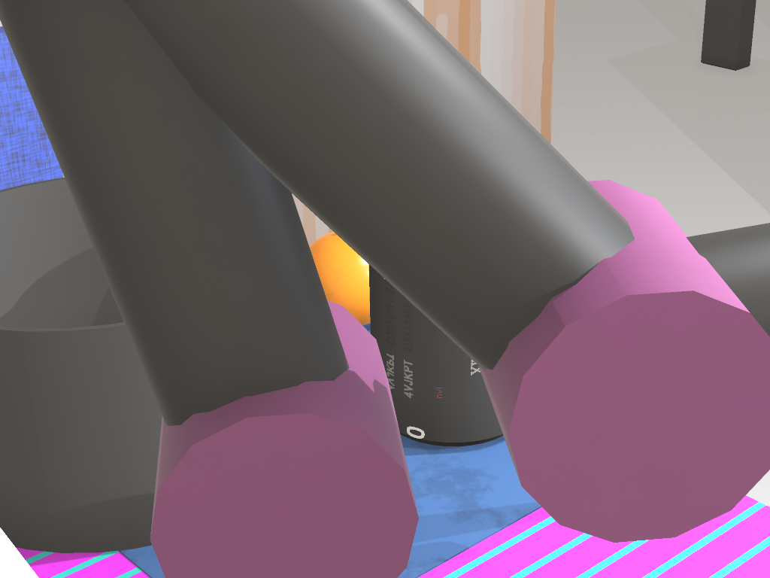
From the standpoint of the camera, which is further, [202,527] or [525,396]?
[202,527]

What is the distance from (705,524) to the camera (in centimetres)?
62.6

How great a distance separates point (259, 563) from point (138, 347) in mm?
78

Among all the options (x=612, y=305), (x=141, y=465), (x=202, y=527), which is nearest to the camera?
(x=612, y=305)

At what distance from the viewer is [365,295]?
0.790 meters

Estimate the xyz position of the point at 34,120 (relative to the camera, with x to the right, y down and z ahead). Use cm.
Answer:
(-29.2, -14.0, 111.2)

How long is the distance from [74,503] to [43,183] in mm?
207

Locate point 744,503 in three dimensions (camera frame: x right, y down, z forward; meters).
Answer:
(0.173, 0.103, 0.640)

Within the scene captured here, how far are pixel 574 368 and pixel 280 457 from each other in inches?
3.75

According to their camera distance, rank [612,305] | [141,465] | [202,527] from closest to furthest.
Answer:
[612,305]
[202,527]
[141,465]

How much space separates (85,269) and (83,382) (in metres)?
0.195

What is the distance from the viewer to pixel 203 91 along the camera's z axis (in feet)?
1.222

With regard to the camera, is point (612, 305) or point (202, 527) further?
point (202, 527)

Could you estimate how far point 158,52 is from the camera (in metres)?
0.367

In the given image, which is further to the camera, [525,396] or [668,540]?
[668,540]

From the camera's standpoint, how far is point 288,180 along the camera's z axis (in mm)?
384

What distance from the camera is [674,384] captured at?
0.380 meters

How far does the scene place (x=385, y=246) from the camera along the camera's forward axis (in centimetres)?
38.5

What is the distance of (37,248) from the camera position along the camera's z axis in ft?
2.431

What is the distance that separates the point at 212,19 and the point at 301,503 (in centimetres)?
15.1

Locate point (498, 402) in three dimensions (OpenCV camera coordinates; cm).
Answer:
(3.4, 3.4, 39.5)

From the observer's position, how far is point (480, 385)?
0.671 meters

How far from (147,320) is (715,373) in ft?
0.555
